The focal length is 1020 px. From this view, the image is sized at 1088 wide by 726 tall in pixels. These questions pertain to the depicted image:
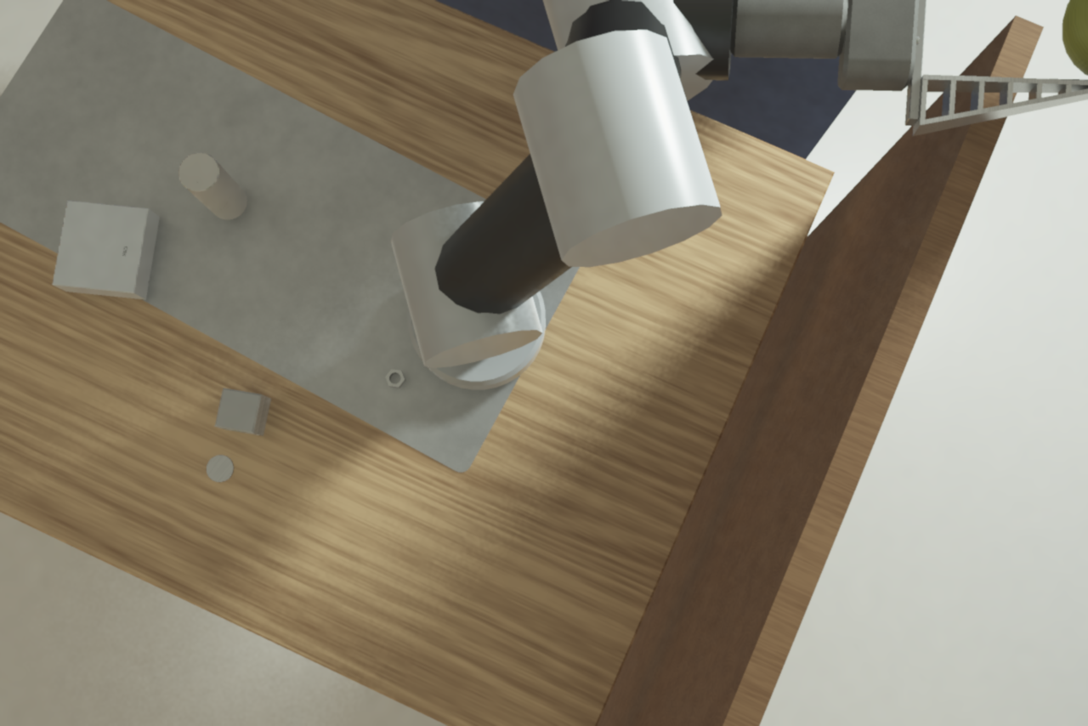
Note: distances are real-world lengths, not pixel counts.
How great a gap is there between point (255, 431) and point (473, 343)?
27.1 centimetres

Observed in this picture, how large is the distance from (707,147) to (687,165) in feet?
1.502

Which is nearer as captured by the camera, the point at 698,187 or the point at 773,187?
the point at 698,187

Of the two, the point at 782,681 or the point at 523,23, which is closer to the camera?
the point at 523,23

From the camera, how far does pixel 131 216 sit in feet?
3.133

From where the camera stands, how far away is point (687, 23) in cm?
63.5

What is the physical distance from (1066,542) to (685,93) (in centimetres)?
148.3

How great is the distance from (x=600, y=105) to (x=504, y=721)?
59.0cm

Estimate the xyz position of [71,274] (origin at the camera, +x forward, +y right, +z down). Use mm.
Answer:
(947, -437, -82)

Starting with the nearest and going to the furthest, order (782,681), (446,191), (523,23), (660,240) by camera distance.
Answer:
(660,240), (446,191), (523,23), (782,681)

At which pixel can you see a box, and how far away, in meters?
[106,250], 0.950 meters

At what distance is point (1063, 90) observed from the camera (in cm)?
62.3

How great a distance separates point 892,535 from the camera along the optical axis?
1.814 metres

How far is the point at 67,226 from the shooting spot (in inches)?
37.54

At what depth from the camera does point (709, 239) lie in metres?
0.984

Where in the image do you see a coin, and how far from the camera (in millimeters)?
(220,468), 949 millimeters

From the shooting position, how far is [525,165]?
633 mm

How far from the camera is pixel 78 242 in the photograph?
0.951m

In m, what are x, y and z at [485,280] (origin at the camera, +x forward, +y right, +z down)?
(0.715, -0.041, -0.057)
